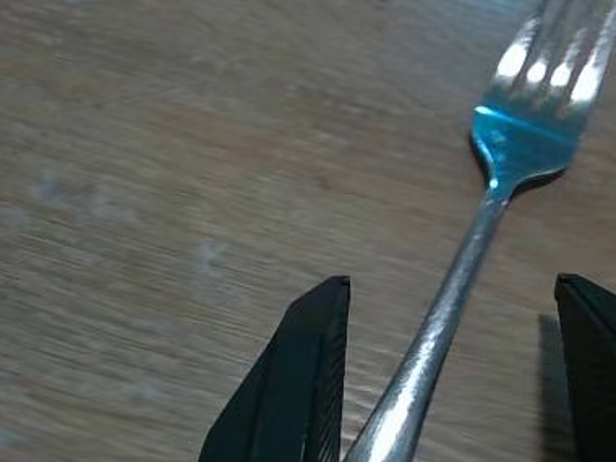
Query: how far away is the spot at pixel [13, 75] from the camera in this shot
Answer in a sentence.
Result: Looking through the camera, the spot at pixel [13, 75] is about 0.150 m away.
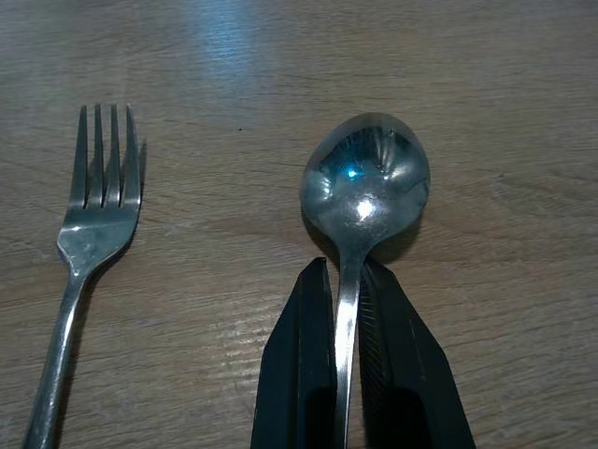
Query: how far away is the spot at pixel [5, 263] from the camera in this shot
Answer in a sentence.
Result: Looking through the camera, the spot at pixel [5, 263] is about 0.114 m away.
